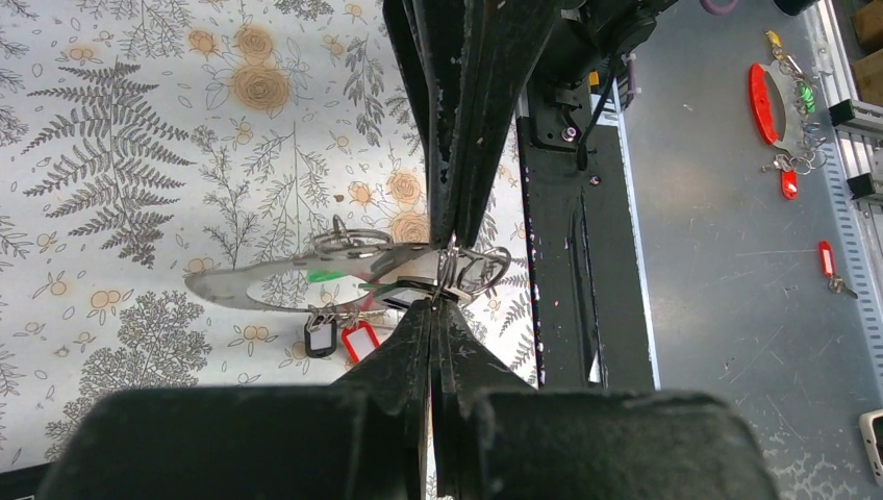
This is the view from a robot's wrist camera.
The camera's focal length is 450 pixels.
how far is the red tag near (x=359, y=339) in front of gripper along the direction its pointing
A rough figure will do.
9 centimeters.

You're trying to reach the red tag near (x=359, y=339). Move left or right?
Left.

